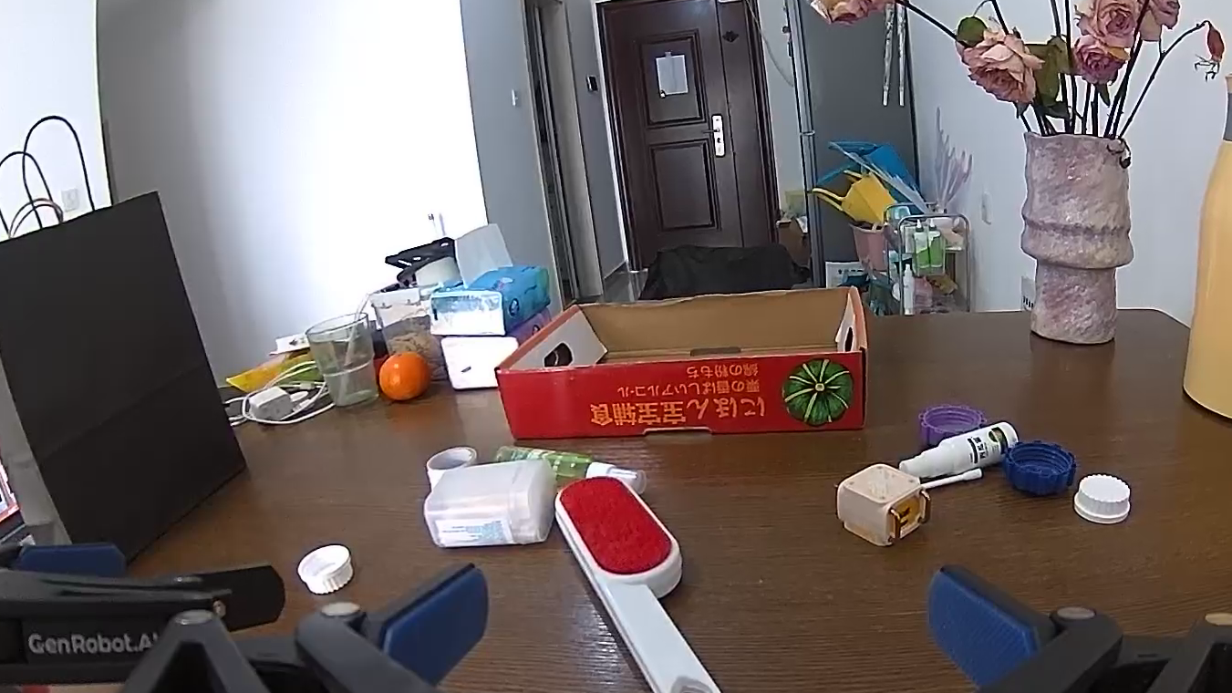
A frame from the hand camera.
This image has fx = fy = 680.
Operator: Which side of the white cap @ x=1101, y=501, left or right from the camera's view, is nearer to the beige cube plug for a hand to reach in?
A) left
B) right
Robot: A
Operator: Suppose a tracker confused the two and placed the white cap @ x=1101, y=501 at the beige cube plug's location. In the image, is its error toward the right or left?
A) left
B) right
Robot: A
